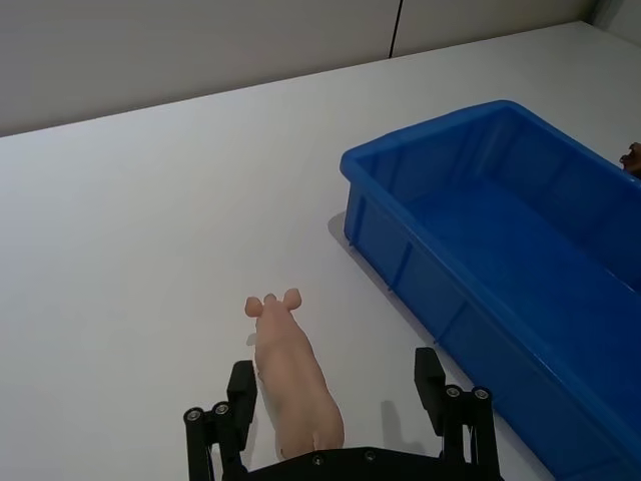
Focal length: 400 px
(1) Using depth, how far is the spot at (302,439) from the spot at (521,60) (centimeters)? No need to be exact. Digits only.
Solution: 59
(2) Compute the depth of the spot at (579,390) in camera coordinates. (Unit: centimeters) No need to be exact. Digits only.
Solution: 16
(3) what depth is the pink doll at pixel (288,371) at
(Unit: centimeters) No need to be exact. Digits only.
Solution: 19
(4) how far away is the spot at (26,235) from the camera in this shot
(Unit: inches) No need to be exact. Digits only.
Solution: 11
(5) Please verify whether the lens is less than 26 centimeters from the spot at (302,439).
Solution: yes
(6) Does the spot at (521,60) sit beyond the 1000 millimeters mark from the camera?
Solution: no
